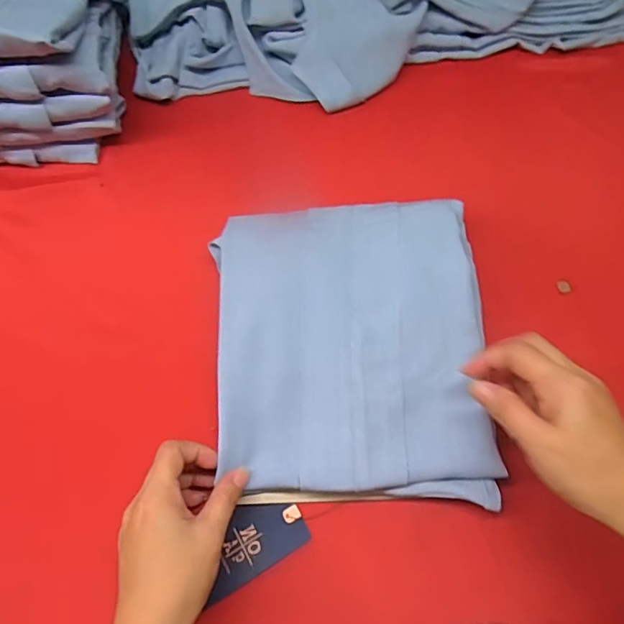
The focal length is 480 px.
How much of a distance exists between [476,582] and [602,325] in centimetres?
24.4

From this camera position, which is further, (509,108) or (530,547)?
(509,108)

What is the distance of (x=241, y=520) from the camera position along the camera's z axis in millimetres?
370

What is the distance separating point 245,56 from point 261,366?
1.097 ft

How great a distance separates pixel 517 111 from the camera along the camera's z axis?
51.4cm

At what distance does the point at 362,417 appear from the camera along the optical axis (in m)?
0.37

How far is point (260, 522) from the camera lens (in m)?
0.37

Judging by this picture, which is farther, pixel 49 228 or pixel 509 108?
pixel 509 108

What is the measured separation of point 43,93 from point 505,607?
55.4cm

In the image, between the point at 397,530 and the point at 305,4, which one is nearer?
the point at 397,530

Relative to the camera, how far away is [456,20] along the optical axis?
507 millimetres

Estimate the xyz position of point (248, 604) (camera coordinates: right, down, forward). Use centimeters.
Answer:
(-4.6, 21.1, 34.7)

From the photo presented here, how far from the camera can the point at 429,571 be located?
0.35 meters

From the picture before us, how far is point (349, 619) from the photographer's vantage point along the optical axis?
13.79 inches

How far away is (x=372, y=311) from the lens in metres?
0.39

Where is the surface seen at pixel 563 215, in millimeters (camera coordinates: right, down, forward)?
(250, -96, 478)

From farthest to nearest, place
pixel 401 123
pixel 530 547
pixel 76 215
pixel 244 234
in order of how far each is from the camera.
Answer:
pixel 401 123, pixel 76 215, pixel 244 234, pixel 530 547

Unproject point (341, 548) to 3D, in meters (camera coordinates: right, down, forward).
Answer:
(0.023, 0.180, 0.364)

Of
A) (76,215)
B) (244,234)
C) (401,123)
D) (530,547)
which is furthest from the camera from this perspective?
(401,123)

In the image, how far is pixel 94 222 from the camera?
1.561 ft

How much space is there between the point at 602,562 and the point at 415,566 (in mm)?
132

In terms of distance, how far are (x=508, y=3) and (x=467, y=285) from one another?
32.6 centimetres

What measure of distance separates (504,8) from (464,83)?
0.08 m
